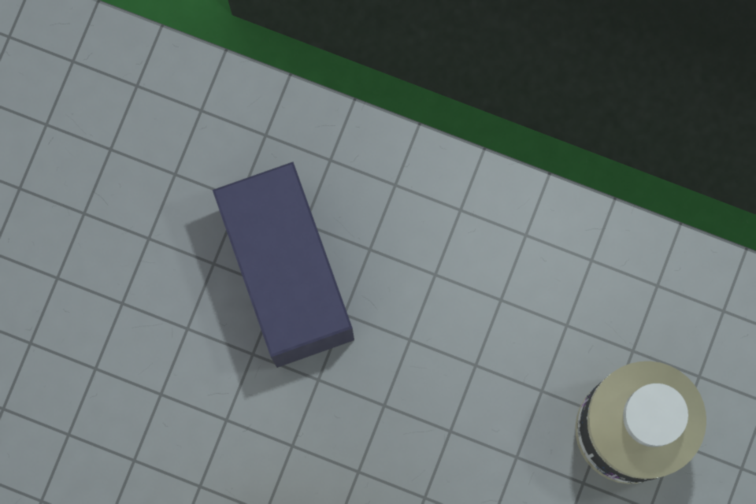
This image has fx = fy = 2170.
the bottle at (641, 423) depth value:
1046 mm
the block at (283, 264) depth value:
1114 mm
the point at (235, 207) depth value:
1118 mm
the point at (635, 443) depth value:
1061 mm
